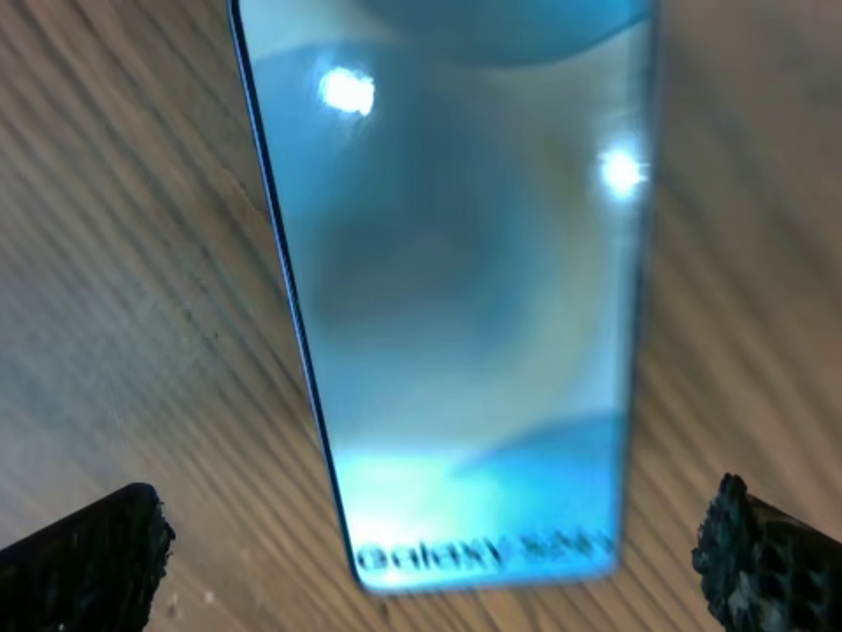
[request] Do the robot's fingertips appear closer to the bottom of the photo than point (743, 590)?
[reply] no
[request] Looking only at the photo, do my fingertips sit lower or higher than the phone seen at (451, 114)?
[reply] lower
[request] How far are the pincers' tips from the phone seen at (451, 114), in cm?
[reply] 7
